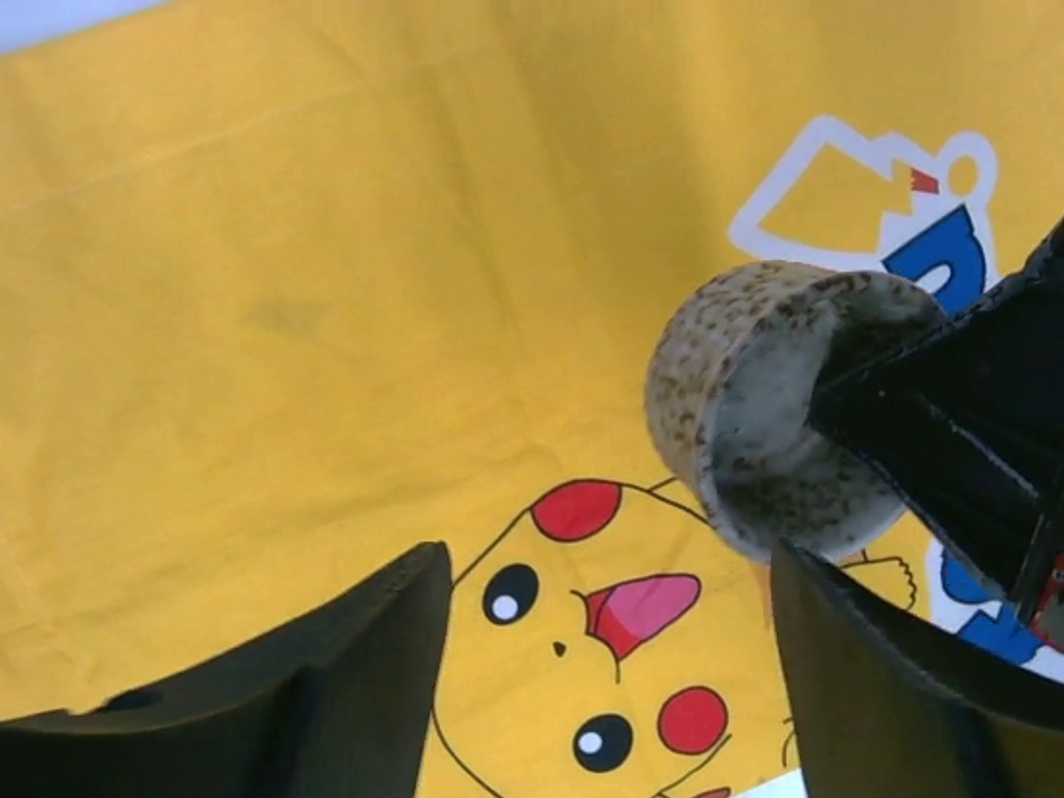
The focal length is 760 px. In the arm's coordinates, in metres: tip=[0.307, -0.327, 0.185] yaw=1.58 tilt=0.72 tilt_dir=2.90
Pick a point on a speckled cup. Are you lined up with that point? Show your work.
Speckled cup: pixel (744, 347)
Spot straight below the gripper: (526, 439)
Error right in the picture ≈ 0.031 m
Error up in the picture ≈ 0.042 m
Picture right, in the arm's axes = (cos(yaw), sin(yaw)) = (cos(1.58), sin(1.58)) = (-0.009, 1.000)
Picture up, in the arm's axes = (-sin(yaw), cos(yaw)) = (-1.000, -0.009)
Move = error right × picture right + error up × picture up = 0.031 × (-0.009, 1.000) + 0.042 × (-1.000, -0.009) = (-0.042, 0.031) m
New position = tip + move = (0.307, -0.327) + (-0.042, 0.031) = (0.265, -0.296) m
Distance to move = √((-0.042)² + 0.031²) = 0.052 m
Lined up (within 0.02 m)? 0.052 ≥ 0.02, so no
